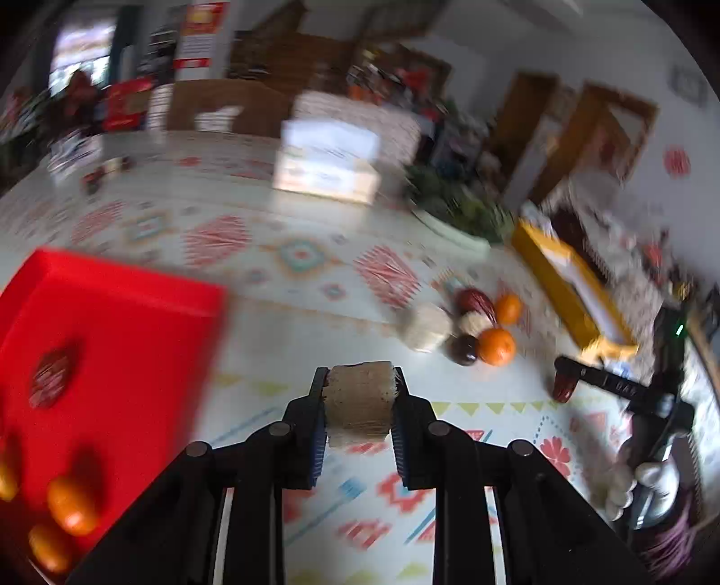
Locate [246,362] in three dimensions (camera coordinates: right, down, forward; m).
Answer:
(-0.077, 0.040, 0.175)

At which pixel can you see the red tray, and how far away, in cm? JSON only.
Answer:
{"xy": [135, 315], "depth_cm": 16.0}

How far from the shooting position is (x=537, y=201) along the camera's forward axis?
7.281ft

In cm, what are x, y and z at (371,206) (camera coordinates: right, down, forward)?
(1.9, -14.5, 39.8)

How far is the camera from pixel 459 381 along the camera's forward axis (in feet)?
0.714

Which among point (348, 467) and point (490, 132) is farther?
point (490, 132)

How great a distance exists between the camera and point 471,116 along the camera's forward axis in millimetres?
2967

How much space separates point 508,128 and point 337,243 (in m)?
3.868

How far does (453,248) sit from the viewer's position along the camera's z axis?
1.267 ft

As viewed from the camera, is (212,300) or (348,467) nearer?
(348,467)

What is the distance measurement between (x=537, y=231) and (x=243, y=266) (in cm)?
58.5

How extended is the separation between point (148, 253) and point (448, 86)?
5018 mm

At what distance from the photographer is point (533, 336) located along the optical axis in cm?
29.9

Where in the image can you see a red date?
[54, 378]

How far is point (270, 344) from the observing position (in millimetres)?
191

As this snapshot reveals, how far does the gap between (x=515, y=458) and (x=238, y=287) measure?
0.728 ft

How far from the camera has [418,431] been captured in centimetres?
7.8

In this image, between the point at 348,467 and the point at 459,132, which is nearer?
the point at 348,467

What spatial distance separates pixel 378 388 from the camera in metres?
0.103
